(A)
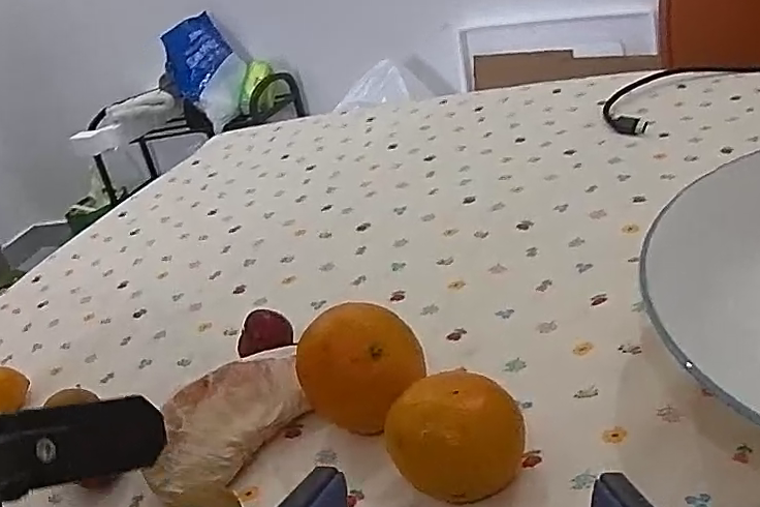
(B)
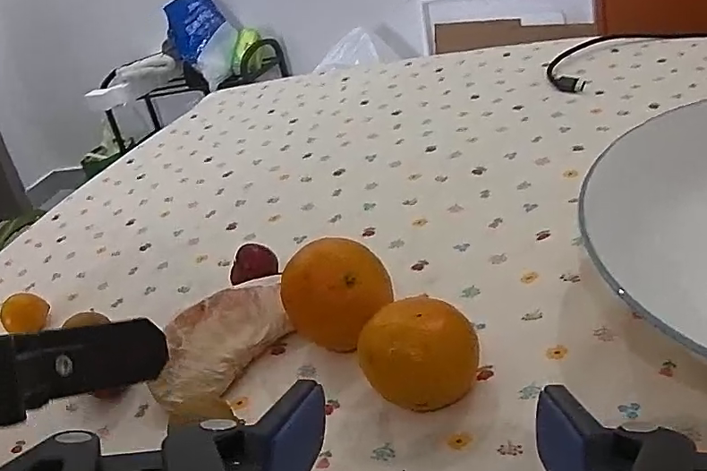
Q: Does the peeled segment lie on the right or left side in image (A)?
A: Left
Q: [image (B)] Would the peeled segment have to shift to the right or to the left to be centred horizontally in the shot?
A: Right
